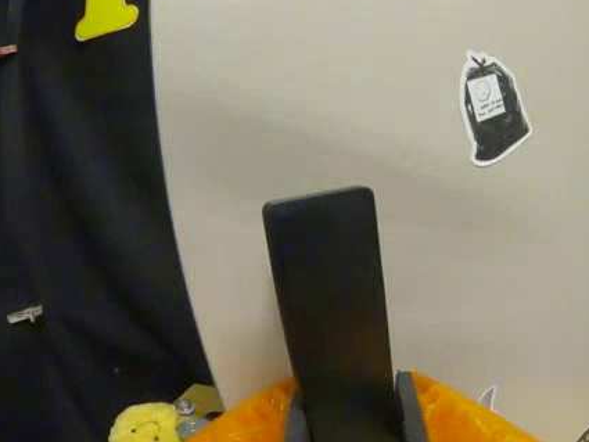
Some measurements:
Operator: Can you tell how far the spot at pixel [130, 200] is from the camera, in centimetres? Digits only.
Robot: 84.5
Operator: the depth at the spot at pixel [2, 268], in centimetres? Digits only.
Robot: 86.1
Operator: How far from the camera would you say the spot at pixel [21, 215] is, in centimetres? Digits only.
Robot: 88.5
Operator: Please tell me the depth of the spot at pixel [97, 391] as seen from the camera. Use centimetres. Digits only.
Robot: 92.4
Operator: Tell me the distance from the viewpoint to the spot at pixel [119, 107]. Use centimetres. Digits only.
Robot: 81.0
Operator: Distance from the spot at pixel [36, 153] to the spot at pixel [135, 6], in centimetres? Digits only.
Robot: 41.1
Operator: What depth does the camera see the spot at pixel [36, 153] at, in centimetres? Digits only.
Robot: 87.1
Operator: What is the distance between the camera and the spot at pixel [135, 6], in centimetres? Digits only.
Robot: 75.3
